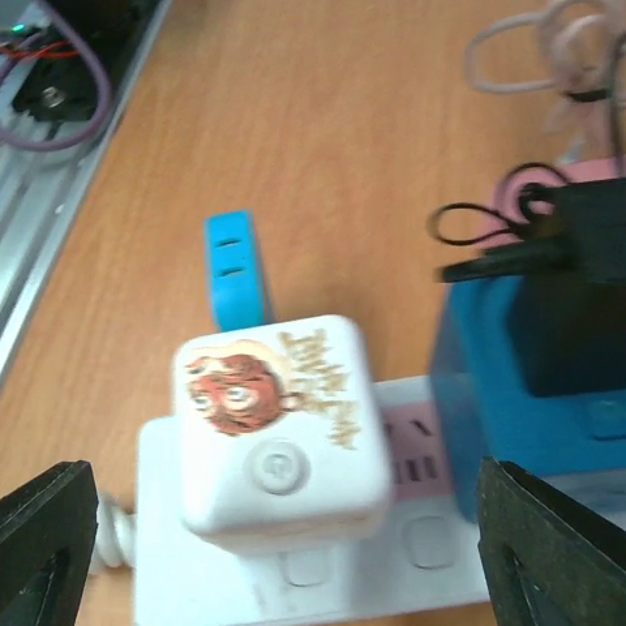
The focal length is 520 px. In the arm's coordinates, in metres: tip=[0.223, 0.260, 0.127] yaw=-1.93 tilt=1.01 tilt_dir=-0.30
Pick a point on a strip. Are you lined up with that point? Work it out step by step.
Strip: at (258, 587)
Where the gripper would land if lowered straight down: (296, 522)
Offset right in the picture ≈ -0.016 m
Offset up in the picture ≈ -0.010 m
Picture right, in the arm's axes = (cos(yaw), sin(yaw)) = (cos(-1.93), sin(-1.93)) = (-0.352, -0.936)
Picture up, in the arm's axes = (-sin(yaw), cos(yaw)) = (0.936, -0.352)
Move = offset right * picture right + offset up * picture up = -0.016 * (-0.352, -0.936) + (-0.010) * (0.936, -0.352) = (-0.004, 0.018) m
Goal = tip + move = (0.223, 0.260) + (-0.004, 0.018) = (0.219, 0.278) m
Length of the move = sqrt((-0.004)^2 + 0.018^2) = 0.018 m
Lined up (within 0.02 m)? 0.018 < 0.02, so yes
